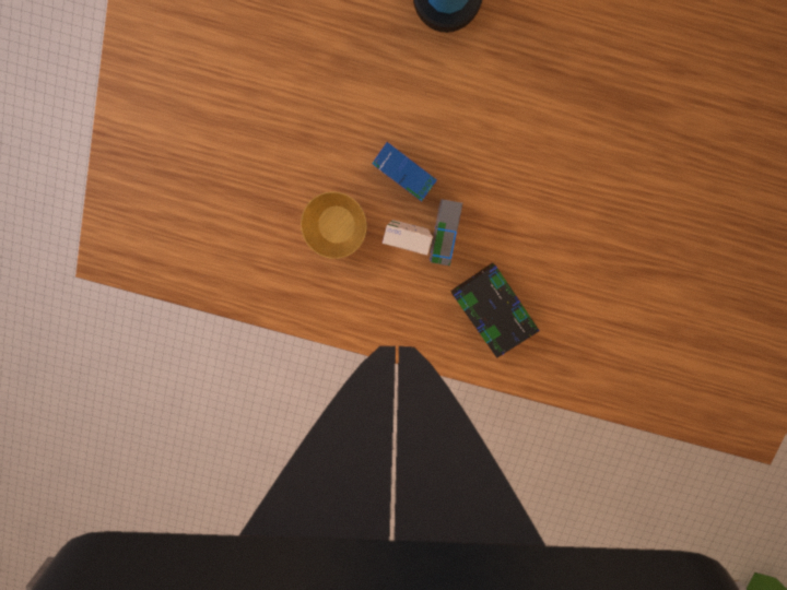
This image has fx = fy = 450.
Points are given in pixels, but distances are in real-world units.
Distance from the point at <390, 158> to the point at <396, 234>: 5.3 inches
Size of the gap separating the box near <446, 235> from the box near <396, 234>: 0.4 inches
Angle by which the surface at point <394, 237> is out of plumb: 90°
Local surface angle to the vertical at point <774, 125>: 90°
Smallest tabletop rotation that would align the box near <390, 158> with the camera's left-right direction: 36°
